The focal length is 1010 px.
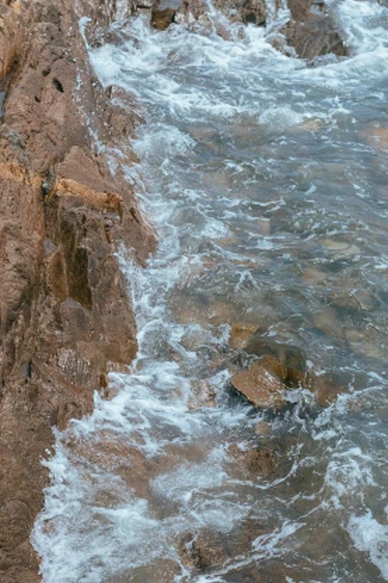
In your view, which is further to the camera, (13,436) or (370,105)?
(370,105)

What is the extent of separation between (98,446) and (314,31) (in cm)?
1058

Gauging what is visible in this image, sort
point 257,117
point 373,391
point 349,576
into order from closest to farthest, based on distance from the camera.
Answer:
point 349,576 < point 373,391 < point 257,117

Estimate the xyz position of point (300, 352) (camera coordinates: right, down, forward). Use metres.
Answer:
(1.14, 0.65, 10.82)

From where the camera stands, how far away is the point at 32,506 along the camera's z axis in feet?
28.1

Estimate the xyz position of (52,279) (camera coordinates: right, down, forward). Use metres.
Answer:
(-1.40, -0.12, 10.01)

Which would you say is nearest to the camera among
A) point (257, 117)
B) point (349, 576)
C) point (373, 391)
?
point (349, 576)

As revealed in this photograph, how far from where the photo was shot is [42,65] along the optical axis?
12.1 metres

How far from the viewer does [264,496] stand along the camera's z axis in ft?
30.1

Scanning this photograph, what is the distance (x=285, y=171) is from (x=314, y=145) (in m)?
0.97

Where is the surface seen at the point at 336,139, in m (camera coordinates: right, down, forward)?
(2.15, -2.29, 15.14)

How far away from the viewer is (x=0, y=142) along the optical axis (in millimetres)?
10404

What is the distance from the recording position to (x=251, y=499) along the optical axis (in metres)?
9.14

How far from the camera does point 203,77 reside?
16.5m

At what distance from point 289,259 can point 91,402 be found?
374cm

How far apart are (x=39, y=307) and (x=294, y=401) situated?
2.74 meters

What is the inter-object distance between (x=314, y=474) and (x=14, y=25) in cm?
660

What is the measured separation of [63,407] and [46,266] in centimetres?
142

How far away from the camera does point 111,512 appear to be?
28.9 feet

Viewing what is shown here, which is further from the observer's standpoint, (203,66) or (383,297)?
(203,66)

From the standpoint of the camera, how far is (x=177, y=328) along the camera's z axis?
11.1 metres

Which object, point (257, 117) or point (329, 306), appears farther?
point (257, 117)

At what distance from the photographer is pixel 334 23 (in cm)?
1786
